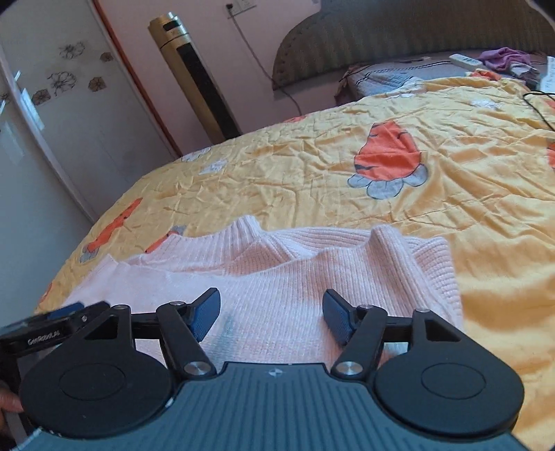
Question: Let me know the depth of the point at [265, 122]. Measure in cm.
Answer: 132.0

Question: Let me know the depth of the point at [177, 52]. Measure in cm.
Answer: 72.8

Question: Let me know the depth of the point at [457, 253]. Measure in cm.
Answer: 15.9

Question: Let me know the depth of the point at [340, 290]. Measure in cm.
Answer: 16.0

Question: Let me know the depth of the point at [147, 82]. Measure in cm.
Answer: 123.7

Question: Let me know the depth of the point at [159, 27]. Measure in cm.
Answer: 66.0

